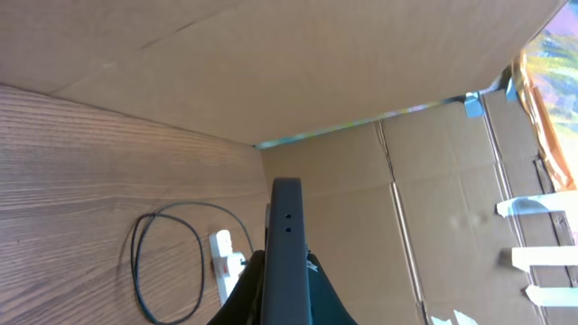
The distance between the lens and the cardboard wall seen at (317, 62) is 51.5 cm.
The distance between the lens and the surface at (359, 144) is 100.2 cm.
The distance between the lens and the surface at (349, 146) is 101.2 cm.
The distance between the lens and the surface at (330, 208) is 101.9 cm.
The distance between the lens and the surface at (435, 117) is 93.0 cm.
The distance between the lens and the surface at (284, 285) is 7.2 cm.
